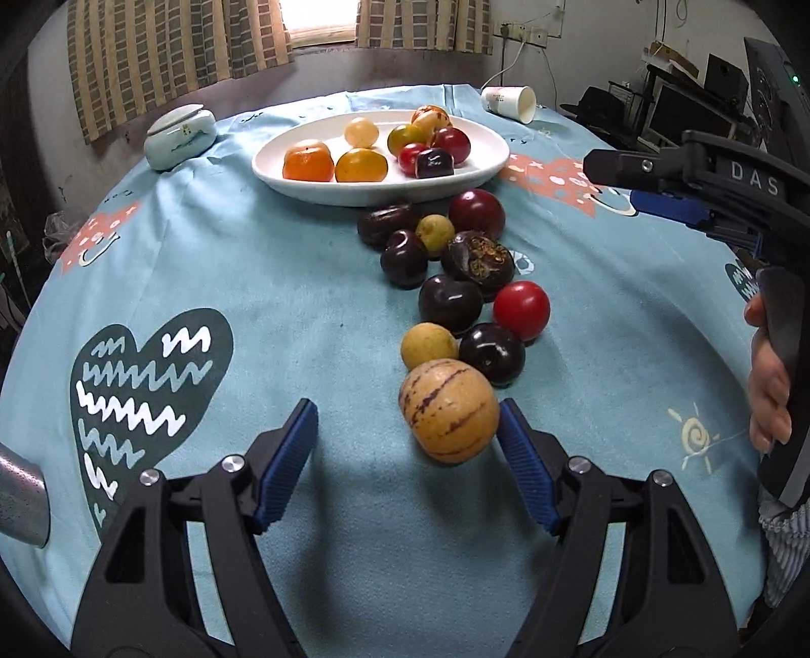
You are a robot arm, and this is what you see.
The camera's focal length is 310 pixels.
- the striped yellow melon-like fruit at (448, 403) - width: 3 centimeters
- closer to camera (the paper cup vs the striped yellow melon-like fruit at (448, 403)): the striped yellow melon-like fruit
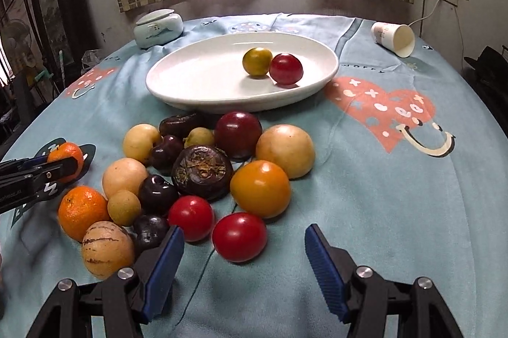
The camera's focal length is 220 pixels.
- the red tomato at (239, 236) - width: 3 centimeters
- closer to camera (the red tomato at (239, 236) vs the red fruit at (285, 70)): the red tomato
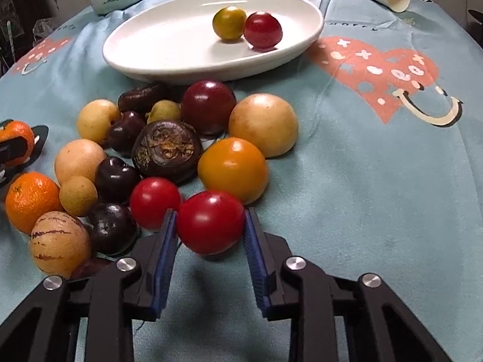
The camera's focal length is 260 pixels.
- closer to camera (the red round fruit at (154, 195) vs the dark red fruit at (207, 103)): the red round fruit
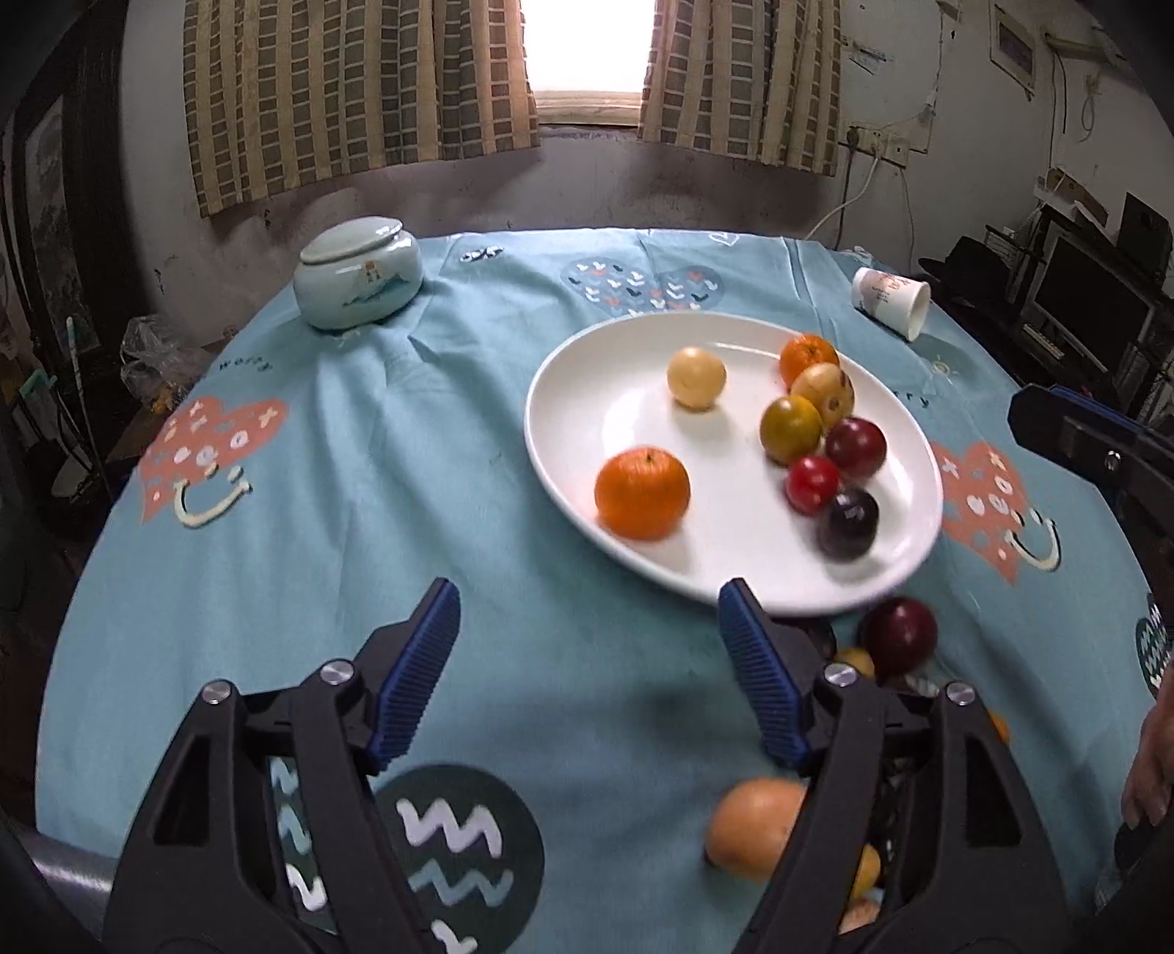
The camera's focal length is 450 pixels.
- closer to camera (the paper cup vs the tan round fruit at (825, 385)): the tan round fruit
